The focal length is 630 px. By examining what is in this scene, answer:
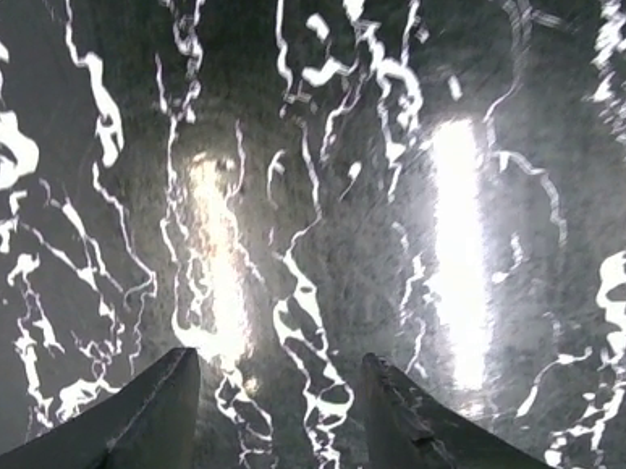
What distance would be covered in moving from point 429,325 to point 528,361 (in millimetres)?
55

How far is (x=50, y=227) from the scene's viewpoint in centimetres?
32.5

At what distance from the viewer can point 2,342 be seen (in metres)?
0.341

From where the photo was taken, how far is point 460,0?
29.4 cm

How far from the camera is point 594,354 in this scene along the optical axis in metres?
0.327

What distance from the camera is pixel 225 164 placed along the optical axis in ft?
1.030

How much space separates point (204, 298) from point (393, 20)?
16.4 centimetres

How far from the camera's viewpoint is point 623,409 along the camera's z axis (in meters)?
0.332

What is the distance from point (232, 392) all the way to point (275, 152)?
132 mm

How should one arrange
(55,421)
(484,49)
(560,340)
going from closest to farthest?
(484,49), (560,340), (55,421)

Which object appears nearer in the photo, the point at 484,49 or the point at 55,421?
the point at 484,49

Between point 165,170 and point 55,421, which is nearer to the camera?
point 165,170

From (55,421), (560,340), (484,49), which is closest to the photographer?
(484,49)

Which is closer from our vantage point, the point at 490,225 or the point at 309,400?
the point at 490,225

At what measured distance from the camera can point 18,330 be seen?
1.110ft

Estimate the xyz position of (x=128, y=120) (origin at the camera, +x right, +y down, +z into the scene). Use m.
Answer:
(-0.091, -0.056, 0.311)

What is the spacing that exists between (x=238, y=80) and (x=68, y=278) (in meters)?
0.138

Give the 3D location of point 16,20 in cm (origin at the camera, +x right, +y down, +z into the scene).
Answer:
(-14.2, -10.3, 30.4)

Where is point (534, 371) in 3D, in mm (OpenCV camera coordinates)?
(116, 72, 330)

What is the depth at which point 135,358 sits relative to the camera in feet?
1.112

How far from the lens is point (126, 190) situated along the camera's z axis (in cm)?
31.9

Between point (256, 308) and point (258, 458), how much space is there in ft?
0.297

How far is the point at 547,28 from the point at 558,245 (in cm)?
10.1
